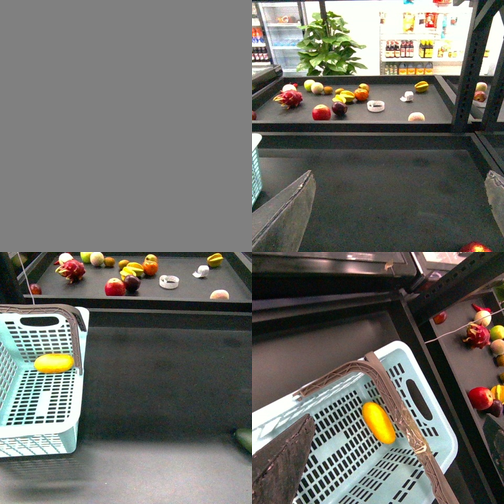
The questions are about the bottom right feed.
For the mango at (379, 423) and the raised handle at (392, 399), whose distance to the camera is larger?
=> mango
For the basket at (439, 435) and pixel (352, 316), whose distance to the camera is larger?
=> pixel (352, 316)
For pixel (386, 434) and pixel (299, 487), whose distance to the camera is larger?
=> pixel (386, 434)
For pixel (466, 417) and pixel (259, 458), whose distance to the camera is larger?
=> pixel (466, 417)
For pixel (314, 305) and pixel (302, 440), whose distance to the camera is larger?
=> pixel (314, 305)
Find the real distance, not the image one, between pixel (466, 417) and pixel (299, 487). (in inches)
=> 24.1
